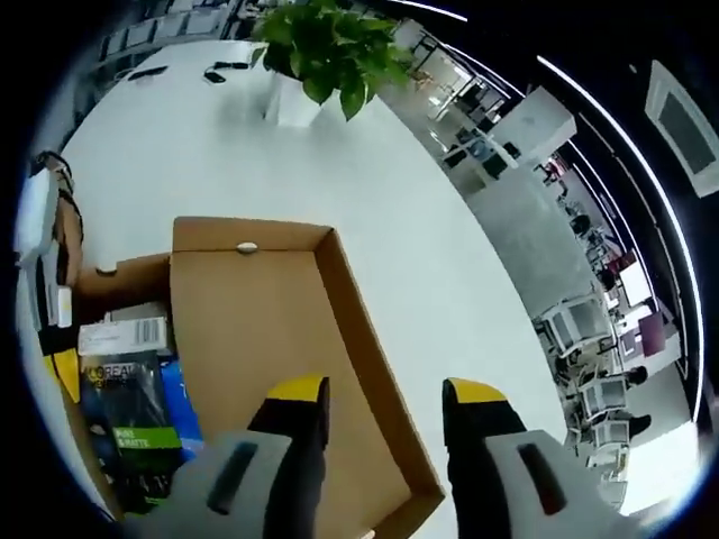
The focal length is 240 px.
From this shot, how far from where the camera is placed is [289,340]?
0.182 metres

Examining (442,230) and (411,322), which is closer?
(411,322)

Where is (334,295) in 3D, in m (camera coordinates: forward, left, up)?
(0.225, 0.040, -0.020)

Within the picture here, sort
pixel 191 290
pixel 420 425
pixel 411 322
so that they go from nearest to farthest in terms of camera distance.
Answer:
pixel 191 290
pixel 420 425
pixel 411 322

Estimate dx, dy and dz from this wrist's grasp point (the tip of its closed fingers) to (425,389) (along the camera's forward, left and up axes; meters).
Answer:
(0.183, -0.060, -0.110)

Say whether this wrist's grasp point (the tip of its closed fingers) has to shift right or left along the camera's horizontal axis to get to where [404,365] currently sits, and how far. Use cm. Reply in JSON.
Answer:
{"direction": "right", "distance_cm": 2.9}

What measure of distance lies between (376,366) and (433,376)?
173mm

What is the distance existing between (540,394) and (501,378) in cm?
23.3

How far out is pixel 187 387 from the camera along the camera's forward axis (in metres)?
0.109

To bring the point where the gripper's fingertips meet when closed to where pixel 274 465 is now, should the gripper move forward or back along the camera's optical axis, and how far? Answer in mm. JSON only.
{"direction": "back", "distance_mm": 83}

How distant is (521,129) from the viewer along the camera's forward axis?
3.315m

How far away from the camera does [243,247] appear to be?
0.182 meters

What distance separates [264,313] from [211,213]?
18.7cm

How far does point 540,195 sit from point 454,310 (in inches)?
20.84

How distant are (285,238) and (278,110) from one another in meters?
0.387

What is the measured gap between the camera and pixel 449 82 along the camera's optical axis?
341.3 cm

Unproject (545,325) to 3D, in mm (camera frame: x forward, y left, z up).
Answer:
(1718, -1535, -455)

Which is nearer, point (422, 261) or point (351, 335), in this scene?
point (351, 335)

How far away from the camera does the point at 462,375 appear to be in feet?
1.172

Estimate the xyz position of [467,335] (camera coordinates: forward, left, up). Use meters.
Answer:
(0.406, -0.170, -0.112)

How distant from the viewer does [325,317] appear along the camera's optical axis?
216 millimetres

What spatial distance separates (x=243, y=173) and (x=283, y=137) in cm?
13.8

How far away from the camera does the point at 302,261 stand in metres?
0.226

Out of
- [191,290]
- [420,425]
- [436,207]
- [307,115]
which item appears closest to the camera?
[191,290]

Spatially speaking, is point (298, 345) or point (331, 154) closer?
point (298, 345)

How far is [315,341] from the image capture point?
7.81 inches

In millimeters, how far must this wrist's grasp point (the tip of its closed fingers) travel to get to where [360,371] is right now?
89
